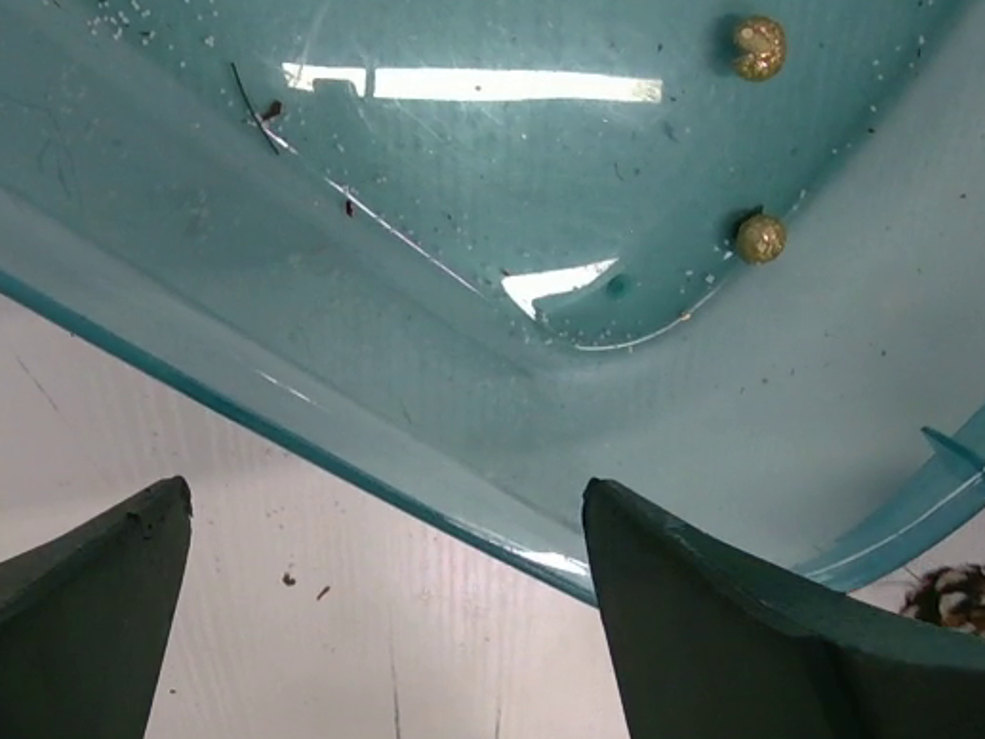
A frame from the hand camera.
### If we cropped this photo down to only its left half, would the gold ball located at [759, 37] still be in it?
No

### Would rotating the camera to the right push the gold ball further from the centre of view?
No

